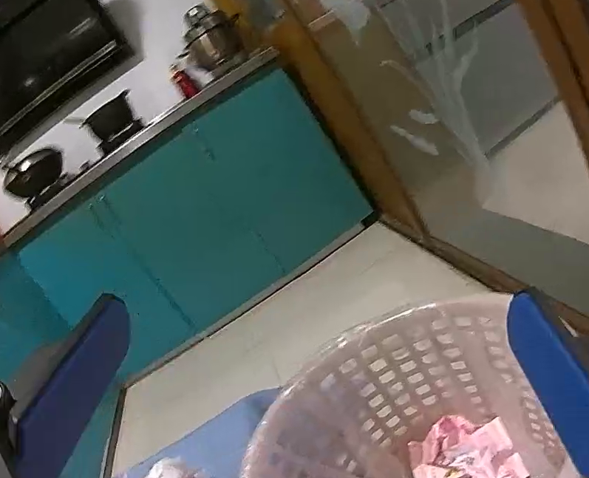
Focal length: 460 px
the point at (165, 393) depth value ... 1.60 meters.
depth at the point at (9, 60) ... 1.60 meters.
the point at (229, 462) depth value ... 0.45 meters.
